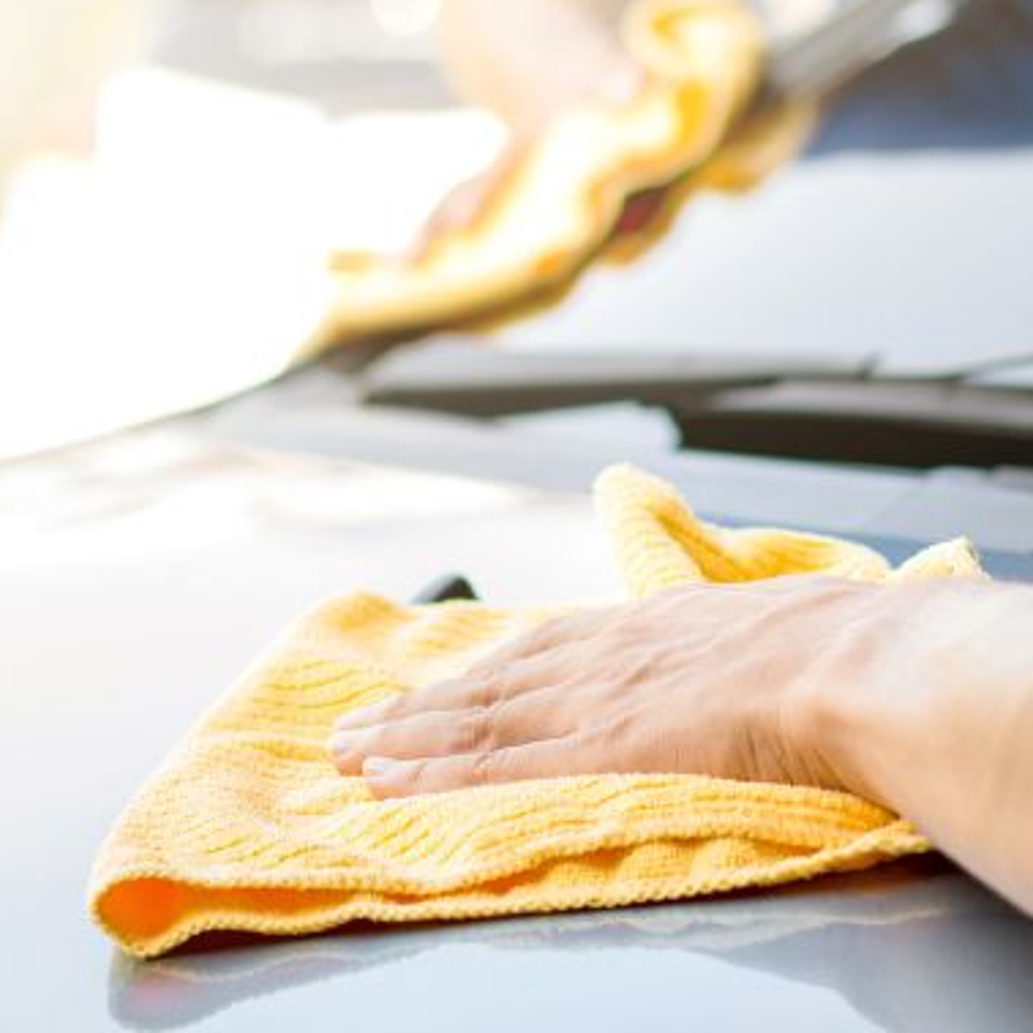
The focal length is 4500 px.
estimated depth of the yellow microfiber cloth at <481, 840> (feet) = 4
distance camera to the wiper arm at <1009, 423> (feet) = 6
